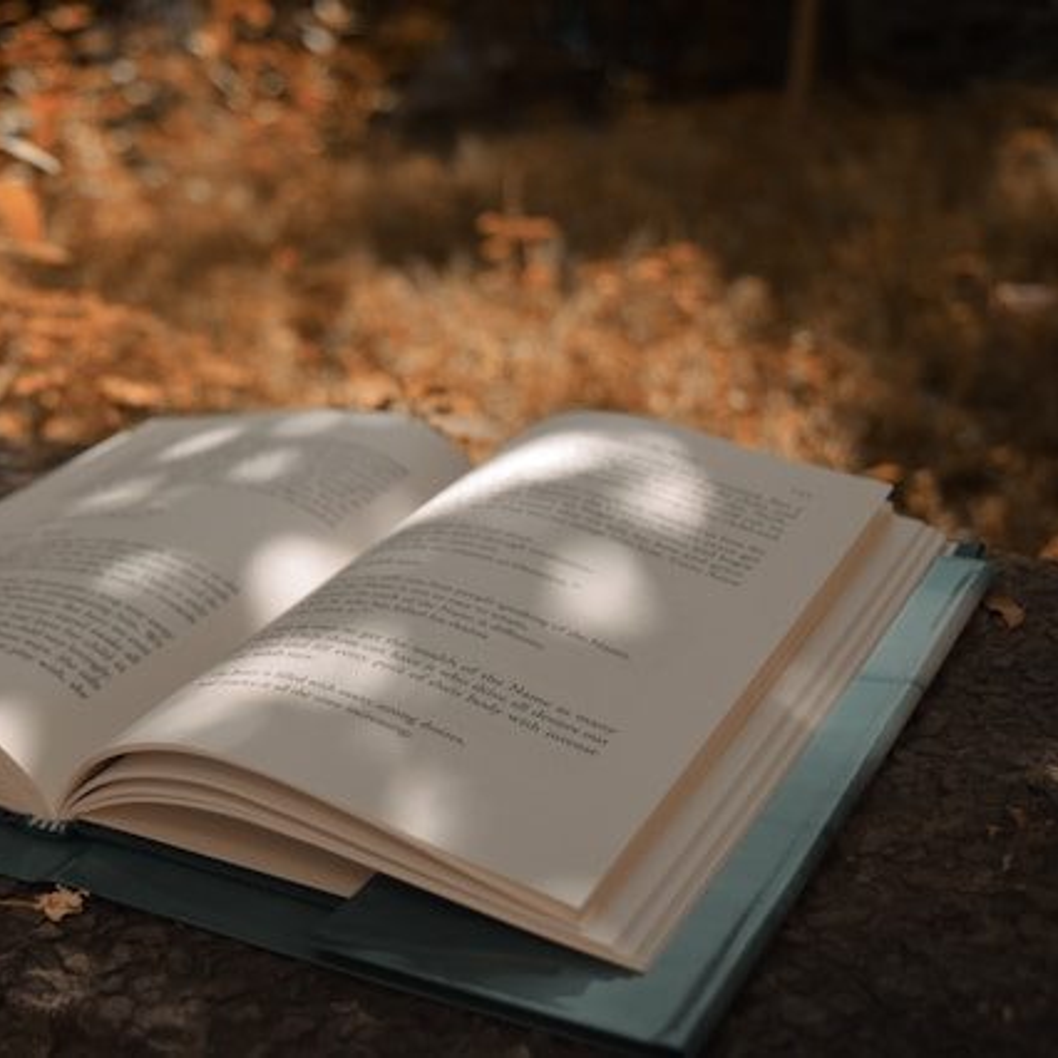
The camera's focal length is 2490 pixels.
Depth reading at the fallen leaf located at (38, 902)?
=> 0.497 m
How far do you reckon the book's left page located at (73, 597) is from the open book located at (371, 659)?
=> 0.084 m
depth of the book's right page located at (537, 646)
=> 0.515 m
